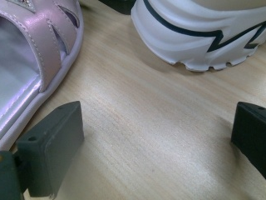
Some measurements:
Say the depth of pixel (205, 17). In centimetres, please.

9.1 cm.

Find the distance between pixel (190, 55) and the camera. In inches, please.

4.2 in.

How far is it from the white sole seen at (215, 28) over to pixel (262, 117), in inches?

2.1 in.

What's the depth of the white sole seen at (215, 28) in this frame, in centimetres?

9.5 cm.

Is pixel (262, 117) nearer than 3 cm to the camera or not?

No.

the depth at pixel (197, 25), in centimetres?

9.4 cm.

